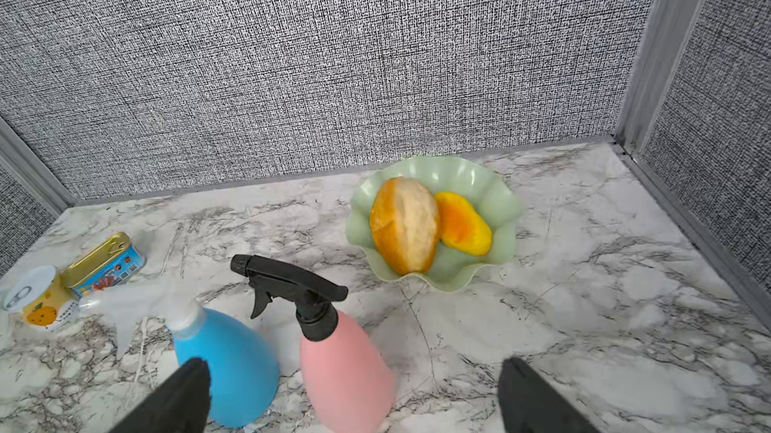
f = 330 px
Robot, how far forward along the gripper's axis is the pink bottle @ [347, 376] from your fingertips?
12.9 centimeters

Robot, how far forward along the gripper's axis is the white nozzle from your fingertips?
15.4 centimeters

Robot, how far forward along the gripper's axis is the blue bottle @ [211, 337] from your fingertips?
15.8 centimeters

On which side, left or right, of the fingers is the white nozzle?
left

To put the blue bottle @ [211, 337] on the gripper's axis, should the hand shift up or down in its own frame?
down

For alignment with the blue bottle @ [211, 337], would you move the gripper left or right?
left

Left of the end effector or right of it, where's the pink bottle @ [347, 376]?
left

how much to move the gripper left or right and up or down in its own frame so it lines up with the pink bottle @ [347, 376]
1.0 centimeters to the left; 17.6 centimeters down

